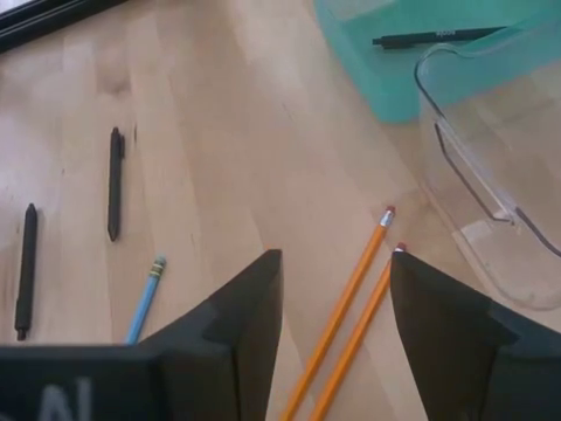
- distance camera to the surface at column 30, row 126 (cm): 48.9
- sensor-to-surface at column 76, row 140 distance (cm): 45.1
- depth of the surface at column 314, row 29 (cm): 44.4
